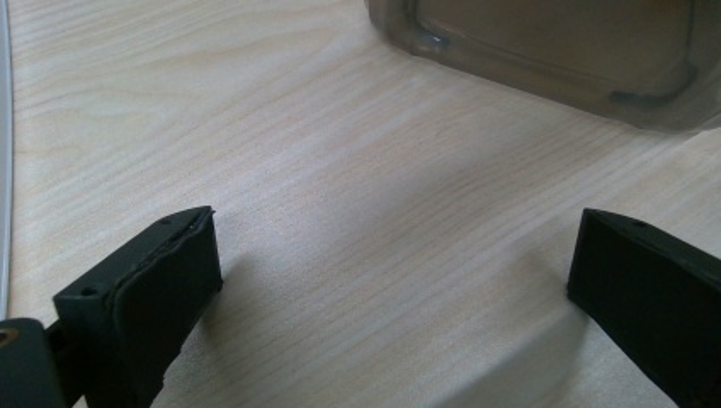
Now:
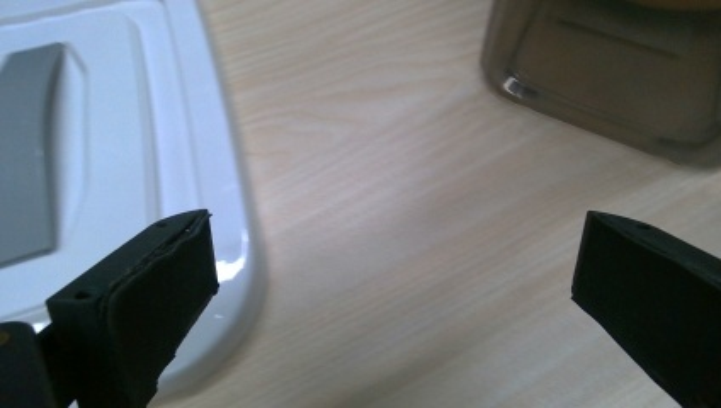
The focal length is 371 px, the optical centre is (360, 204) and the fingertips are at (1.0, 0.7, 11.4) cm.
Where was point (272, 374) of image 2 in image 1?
out of view
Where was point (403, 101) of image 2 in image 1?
[260, 63]
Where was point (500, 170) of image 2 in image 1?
[391, 151]
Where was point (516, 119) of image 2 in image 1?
[416, 78]
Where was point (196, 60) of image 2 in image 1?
out of view
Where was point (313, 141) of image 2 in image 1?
[122, 128]
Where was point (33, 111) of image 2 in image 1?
out of view
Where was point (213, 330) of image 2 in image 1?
out of view
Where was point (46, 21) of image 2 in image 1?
out of view
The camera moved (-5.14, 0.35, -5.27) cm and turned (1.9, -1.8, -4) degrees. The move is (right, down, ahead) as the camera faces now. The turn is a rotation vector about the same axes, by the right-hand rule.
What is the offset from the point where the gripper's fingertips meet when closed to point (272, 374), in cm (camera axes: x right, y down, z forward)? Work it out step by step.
In image 1: out of view, so can't triangulate
Depth ≈ 13.2 cm
Right of the camera = (x − centre x) × depth ÷ focal length = (272 − 360) × 13.2 ÷ 371 = -3.1 cm
Down from the camera = (y − centre y) × depth ÷ focal length = (374 − 204) × 13.2 ÷ 371 = 6.0 cm
Offset = (right, down, depth) − fingertips = (-3.1, 6.0, 13.2) − (1.0, 0.7, 11.4) = (-4.1, 5.3, 1.8) cm
Would closing now pinch that exact spot? no
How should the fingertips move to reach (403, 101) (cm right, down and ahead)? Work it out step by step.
In image 1: (260, 63)
Lens distortion: small
Corrected for the turn = (260, 63) rotated by (-1.9, 1.8, 4) degrees = (283, 72)
Parallax in x = 283 − 403 = -120 px
Pixels from centre = 283 − 360 = -77 px
Depth = (focal length × move right − pixels from centre × move ahead) ÷ parallax = (371 × (-5.14) − (-77) × (-5.27)) ÷ (-120) = (-1906.94 − 405.79) ÷ (-120) = -2312.73 ÷ (-120) = 19.3 cm
Right of the camera = (x − centre x) × depth ÷ focal length = (403 − 360) × 19.3 ÷ 371 = 2.2 cm
Down from the camera = (y − centre y) × depth ÷ focal length = (101 − 204) × 19.3 ÷ 371 = -5.4 cm
Offset = (right, down, depth) − fingertips = (2.2, -5.4, 19.3) − (1.0, 0.7, 11.4) = (1.2, -6.1, 7.9) cm
Would closing now pinch that exact spot? no
